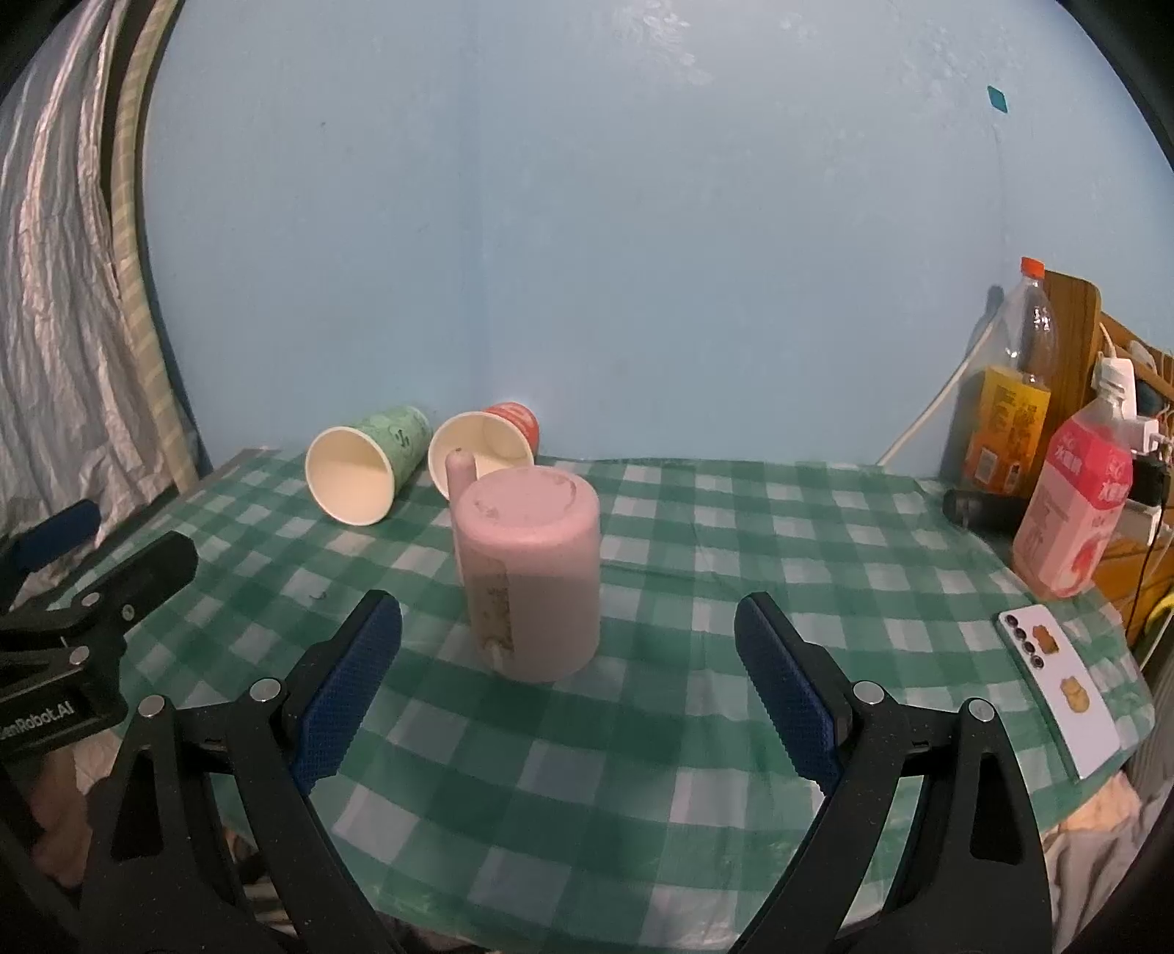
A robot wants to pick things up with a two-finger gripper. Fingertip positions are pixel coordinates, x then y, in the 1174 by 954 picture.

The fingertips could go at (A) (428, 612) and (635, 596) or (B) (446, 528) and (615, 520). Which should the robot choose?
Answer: B

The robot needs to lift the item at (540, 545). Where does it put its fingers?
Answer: [[438, 557], [620, 542]]

